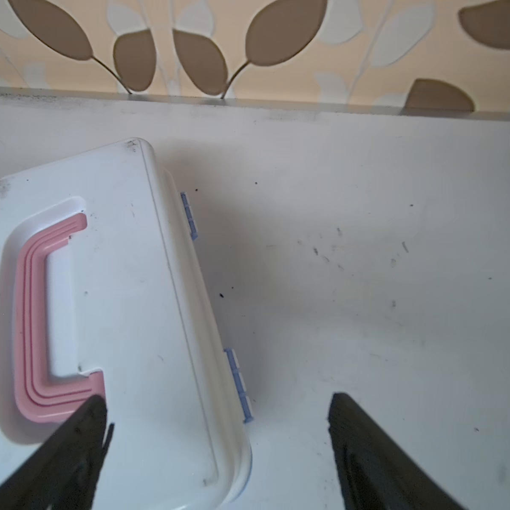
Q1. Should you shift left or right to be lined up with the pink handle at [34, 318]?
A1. Left

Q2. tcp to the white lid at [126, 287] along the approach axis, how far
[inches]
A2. 3.8 in

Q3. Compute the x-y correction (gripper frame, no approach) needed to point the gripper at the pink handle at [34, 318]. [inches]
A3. Left by 4.7 in, down by 1.4 in

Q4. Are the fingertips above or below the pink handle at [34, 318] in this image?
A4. Below

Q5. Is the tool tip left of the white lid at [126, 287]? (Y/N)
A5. N

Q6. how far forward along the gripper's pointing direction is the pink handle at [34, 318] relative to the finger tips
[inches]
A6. 3.5 in

